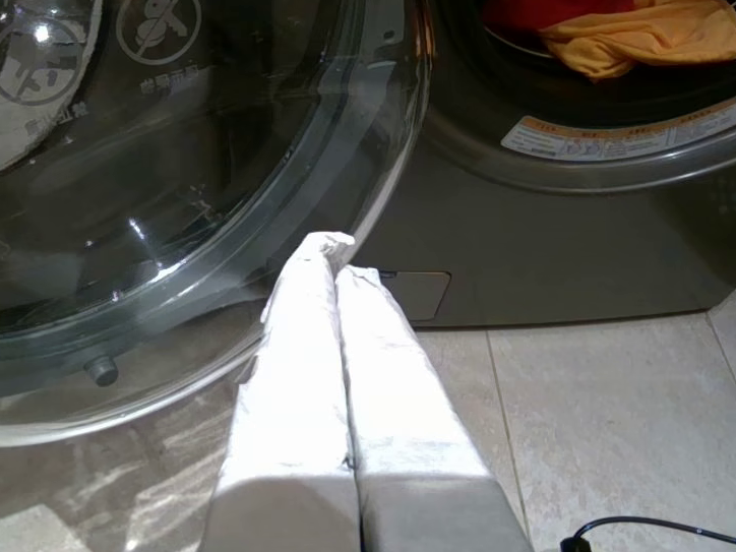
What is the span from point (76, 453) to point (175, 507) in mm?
156

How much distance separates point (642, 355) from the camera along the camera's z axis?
1.019m

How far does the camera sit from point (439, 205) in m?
0.759

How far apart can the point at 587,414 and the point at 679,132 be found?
0.393 m

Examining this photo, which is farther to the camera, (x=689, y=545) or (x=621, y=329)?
(x=621, y=329)

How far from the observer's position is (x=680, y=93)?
757mm

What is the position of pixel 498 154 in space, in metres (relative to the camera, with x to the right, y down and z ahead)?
(0.132, -0.127, 0.726)

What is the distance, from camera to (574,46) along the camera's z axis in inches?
30.00

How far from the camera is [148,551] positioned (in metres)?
0.764

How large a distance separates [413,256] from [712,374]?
0.501 metres

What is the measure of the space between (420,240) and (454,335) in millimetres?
241

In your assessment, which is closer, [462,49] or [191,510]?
[462,49]

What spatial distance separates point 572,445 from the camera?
917 mm

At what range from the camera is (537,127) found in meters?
0.729

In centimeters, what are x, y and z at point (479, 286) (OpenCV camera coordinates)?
(14.1, 1.4, 90.2)

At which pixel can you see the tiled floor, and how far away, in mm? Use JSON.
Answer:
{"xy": [588, 418], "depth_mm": 946}

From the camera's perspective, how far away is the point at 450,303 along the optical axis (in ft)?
3.048

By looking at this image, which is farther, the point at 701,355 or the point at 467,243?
the point at 701,355
